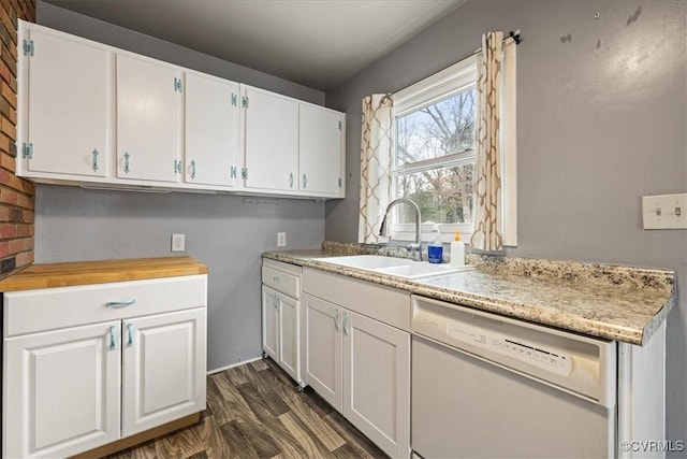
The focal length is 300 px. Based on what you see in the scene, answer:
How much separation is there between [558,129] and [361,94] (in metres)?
1.53

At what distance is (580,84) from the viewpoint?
123 centimetres

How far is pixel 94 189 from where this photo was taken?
183 centimetres

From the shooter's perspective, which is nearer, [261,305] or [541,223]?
[541,223]

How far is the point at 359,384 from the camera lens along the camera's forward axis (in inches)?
58.7

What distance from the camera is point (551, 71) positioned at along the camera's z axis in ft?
4.33

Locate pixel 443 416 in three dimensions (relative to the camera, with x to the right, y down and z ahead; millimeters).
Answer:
(367, 683, 1104)

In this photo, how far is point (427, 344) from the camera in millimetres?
1155

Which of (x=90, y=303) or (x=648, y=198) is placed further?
(x=90, y=303)

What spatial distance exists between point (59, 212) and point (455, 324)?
86.0 inches

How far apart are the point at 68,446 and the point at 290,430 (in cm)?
98

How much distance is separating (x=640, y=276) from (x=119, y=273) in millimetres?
2146

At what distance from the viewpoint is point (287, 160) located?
2264 millimetres

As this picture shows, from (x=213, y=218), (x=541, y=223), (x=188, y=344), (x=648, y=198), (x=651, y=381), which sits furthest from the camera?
(x=213, y=218)

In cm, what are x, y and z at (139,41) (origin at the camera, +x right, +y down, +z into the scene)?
(-135, -124, 199)

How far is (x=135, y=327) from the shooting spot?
1468 mm

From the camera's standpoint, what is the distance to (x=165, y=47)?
2.09 meters

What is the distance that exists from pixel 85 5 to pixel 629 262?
9.72ft

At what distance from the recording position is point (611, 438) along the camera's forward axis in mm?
718

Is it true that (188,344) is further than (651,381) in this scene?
Yes

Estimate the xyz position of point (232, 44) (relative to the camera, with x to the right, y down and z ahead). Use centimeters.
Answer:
(-77, -129, 210)

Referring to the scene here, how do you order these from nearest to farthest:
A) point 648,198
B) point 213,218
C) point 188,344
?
point 648,198
point 188,344
point 213,218

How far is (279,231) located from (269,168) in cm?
60
